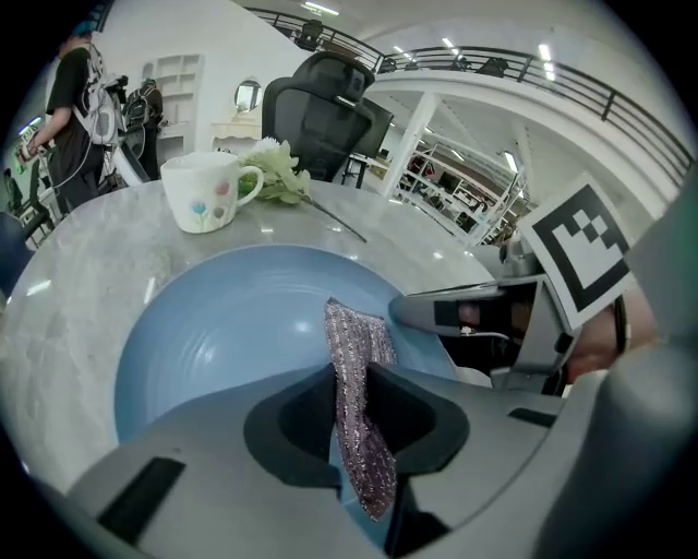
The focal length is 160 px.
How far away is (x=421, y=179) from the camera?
8.459ft

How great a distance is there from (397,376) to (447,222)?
122.64 inches

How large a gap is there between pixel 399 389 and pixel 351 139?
2.973ft

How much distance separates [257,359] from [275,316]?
0.04 m

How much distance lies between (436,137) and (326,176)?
120.86 inches

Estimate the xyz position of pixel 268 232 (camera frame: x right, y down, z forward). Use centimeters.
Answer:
(-12.0, -7.1, 21.7)

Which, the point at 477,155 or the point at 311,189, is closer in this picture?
the point at 311,189

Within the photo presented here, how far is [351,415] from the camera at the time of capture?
8.9cm

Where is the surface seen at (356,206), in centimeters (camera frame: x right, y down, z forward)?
(0.9, -18.3, 38.5)

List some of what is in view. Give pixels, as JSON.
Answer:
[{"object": "sparkly purple mesh scrubber", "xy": [361, 348]}]

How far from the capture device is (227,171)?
0.14m

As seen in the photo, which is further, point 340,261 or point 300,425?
point 340,261

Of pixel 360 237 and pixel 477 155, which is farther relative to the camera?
pixel 477 155

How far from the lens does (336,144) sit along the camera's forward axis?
0.62 meters

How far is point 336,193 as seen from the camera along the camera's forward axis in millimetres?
404

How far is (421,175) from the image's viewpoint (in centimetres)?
293.0

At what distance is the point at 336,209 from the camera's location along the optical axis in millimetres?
339

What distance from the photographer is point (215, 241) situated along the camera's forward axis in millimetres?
171
